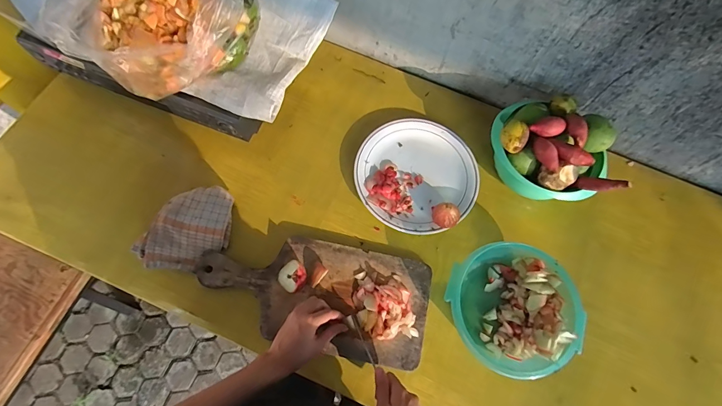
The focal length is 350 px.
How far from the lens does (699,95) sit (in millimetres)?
536

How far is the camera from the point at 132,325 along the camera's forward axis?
4.050 feet

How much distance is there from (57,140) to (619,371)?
3.413ft

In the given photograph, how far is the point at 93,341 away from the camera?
1.233 metres

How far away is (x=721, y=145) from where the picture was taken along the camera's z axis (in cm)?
60.2

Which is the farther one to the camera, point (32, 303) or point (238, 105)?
point (32, 303)

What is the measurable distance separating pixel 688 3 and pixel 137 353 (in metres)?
1.614

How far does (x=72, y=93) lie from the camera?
26.25 inches

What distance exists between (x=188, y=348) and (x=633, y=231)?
1333 millimetres

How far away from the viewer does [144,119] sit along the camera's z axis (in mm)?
654

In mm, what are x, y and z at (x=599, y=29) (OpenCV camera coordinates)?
(346, -251, 512)

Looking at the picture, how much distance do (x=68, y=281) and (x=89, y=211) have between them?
0.323 metres

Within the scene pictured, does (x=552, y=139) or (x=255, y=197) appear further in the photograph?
(x=255, y=197)

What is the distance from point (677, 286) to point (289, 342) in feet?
2.171

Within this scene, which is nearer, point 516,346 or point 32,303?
point 516,346

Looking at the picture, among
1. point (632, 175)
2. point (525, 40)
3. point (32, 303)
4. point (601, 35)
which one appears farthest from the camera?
point (32, 303)

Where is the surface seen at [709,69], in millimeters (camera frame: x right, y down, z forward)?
(492, -188, 498)

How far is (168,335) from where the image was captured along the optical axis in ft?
4.073

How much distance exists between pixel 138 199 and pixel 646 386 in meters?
0.901

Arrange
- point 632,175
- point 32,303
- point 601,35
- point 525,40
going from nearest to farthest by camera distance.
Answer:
point 601,35
point 525,40
point 632,175
point 32,303

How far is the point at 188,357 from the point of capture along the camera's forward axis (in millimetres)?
1229

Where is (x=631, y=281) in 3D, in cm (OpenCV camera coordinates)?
(47.1, 13.7, 61.4)

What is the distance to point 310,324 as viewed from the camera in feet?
1.593
